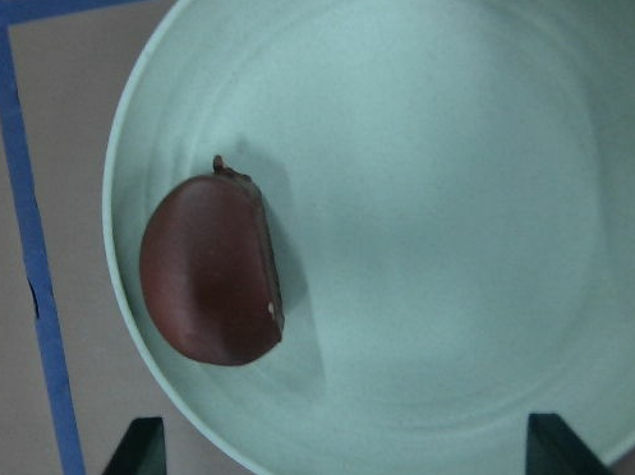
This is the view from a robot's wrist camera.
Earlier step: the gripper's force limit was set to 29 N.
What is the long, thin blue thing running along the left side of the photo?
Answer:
a strip of tape or a painted line
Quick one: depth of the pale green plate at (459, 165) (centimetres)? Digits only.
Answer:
20.1
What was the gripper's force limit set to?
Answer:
29 N
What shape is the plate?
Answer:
round
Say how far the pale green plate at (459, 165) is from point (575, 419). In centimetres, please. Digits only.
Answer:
9.3
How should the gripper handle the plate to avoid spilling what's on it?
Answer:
keep it level and move slowly
